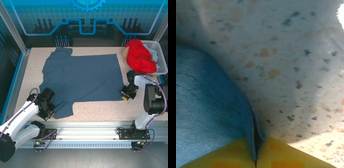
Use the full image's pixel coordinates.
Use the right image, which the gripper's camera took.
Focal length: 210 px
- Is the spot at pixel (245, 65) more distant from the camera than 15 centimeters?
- No.
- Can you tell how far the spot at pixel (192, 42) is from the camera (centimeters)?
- 7 centimeters.
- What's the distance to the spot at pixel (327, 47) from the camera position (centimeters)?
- 6 centimeters.
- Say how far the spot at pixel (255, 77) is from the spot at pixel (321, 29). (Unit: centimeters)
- 3 centimeters.
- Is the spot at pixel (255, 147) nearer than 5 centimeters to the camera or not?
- No.
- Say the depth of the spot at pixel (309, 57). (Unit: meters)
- 0.07 meters.
